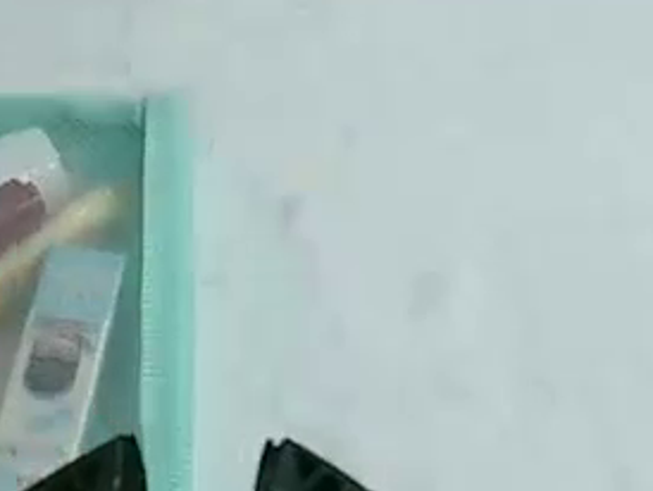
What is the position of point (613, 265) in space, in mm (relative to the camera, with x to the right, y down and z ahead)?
(61, 5, 241)

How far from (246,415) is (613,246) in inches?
3.54

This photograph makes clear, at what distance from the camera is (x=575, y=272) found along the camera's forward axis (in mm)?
239

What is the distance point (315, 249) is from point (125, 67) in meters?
0.069

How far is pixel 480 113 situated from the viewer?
26.5cm

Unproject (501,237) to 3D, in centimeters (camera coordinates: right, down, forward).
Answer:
(3.8, -0.2, 24.3)

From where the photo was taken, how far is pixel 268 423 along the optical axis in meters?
0.211

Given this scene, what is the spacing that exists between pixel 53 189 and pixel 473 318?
0.095 m

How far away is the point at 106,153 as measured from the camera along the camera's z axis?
24.8 centimetres

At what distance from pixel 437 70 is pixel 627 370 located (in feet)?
0.292

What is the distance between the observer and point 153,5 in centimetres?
27.7

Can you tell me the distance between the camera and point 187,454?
0.205 meters

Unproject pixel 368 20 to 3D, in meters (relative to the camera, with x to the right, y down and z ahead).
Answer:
(0.010, -0.056, 0.281)

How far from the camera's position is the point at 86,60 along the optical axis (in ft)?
0.864

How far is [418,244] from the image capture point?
0.786 feet

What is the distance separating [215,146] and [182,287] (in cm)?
4.1

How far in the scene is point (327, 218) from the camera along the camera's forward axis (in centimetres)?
24.2

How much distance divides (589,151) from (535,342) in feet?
0.183
